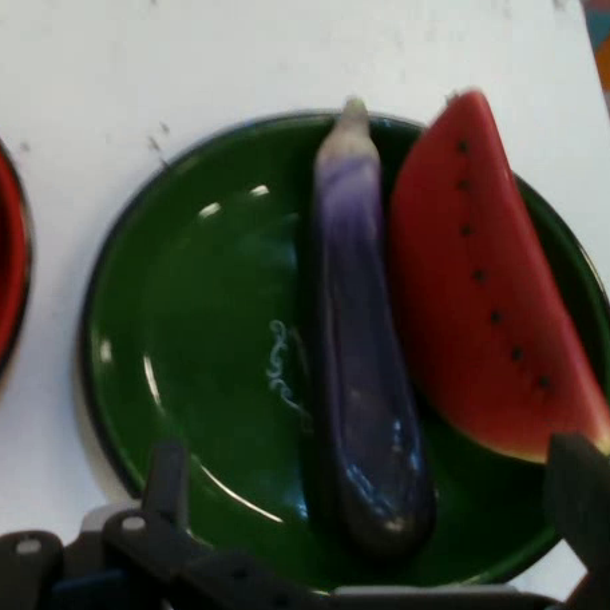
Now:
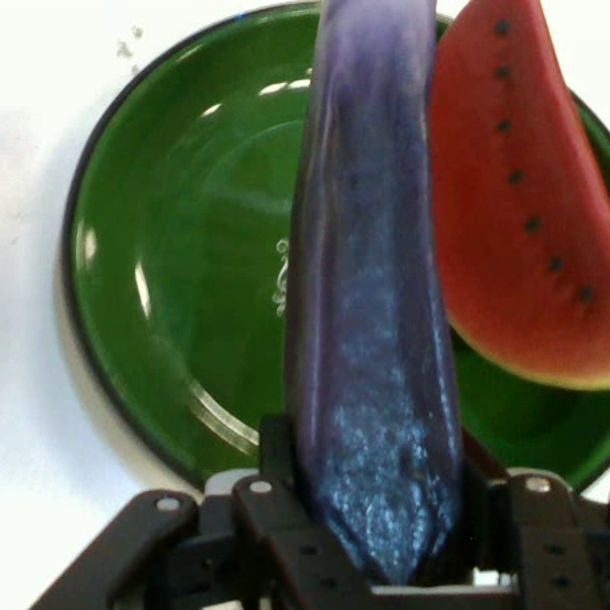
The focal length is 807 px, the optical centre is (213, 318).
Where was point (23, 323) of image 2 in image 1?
[64, 390]
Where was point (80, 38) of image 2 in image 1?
[116, 137]
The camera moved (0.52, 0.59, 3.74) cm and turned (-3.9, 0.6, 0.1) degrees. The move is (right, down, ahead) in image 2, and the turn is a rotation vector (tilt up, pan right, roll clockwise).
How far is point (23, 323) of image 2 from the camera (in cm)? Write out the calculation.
Same point in image 1: (64, 390)
Lens distortion: small
Without the rotation = (64, 390) rotated by (3.9, -0.6, -0.1) degrees = (56, 335)
Shift in x = 56 − 23 = 33 px
Pixels from centre = 56 − 213 = -157 px
Depth = (focal length × move right − pixels from centre × move ahead) ÷ shift = (807 × 0.52 − (-157) × 3.74) ÷ 33 = (419.64 − (-587.18)) ÷ 33 = 1006.82 ÷ 33 = 30.5 cm
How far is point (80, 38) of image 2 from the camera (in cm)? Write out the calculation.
Same point in image 1: (116, 137)
Lens distortion: small
Without the rotation = (116, 137) rotated by (3.9, -0.6, -0.1) degrees = (105, 78)
Shift in y = 78 − 38 = 40 px
Pixels from centre = 78 − 318 = -240 px
Depth = (focal length × move down − pixels from centre × move ahead) ÷ shift = (807 × 0.59 − (-240) × 3.74) ÷ 40 = (476.13 − (-897.6)) ÷ 40 = 1373.73 ÷ 40 = 34.3 cm
